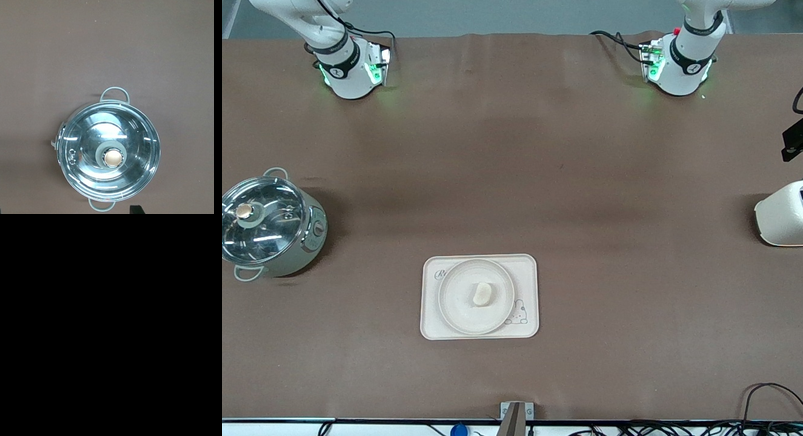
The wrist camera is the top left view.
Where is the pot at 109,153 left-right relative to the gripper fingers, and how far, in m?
Right by 0.077 metres
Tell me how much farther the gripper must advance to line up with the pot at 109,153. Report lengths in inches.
Around 11.7 inches
